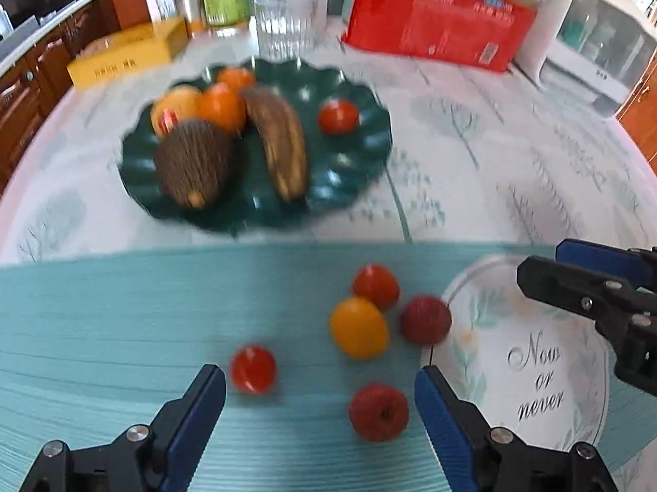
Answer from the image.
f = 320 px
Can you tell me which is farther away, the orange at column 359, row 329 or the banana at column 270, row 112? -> the banana
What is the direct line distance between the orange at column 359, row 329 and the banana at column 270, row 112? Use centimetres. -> 18.2 cm
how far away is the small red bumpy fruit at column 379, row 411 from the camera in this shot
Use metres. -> 0.158 m
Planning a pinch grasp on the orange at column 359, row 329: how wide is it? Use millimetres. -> 31 mm
